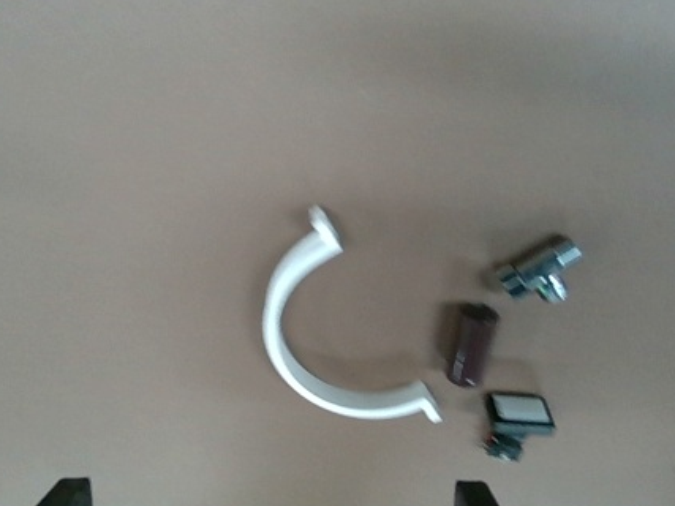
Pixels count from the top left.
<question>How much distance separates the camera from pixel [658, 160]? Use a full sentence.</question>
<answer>From the viewpoint of this photo, pixel [658, 160] is 43.5 cm away.</answer>
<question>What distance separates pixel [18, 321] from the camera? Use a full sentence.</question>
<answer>Measured from the camera, pixel [18, 321] is 46.3 cm away.</answer>
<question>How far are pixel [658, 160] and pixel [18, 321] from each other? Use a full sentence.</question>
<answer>Between pixel [658, 160] and pixel [18, 321], the distance is 48.6 cm.</answer>
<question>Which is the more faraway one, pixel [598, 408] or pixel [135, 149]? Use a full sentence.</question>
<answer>Given pixel [598, 408] and pixel [135, 149], the farther one from the lens is pixel [598, 408].</answer>
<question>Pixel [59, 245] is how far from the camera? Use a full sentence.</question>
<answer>Pixel [59, 245] appears at a camera distance of 44.0 cm.</answer>
